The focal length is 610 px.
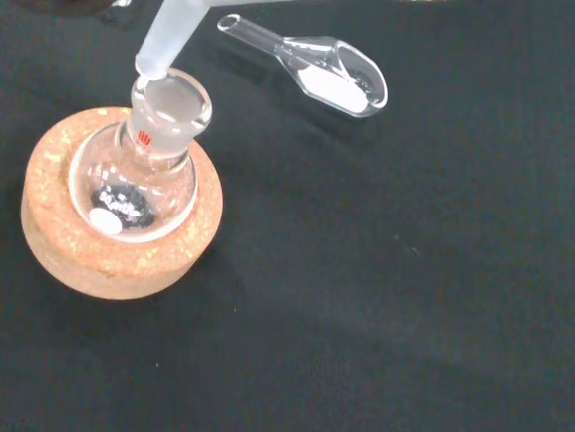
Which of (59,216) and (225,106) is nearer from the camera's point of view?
(59,216)

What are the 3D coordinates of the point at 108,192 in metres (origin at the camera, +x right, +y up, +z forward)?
(-0.069, 0.009, 0.235)

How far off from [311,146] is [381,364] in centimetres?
12.4

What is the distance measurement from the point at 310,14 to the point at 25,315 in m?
0.253

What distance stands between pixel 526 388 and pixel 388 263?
10.3 centimetres

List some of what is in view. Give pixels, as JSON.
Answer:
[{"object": "cork ring stand", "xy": [72, 254]}, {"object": "small clear round-bottom flask", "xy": [143, 174]}]

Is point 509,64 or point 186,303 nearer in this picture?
point 186,303

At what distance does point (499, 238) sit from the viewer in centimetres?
37.7

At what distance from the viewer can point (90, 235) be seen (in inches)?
9.16

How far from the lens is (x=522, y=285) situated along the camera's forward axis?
14.51 inches

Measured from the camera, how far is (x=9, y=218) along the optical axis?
253 mm

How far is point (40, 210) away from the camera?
0.230 m

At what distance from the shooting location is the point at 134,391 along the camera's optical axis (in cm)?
24.6

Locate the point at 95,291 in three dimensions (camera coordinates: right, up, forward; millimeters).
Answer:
(-78, -31, 248)

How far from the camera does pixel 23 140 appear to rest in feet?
0.886

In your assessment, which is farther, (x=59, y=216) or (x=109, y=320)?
(x=109, y=320)

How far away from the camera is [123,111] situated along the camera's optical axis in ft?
0.862

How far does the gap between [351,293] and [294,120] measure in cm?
10.4
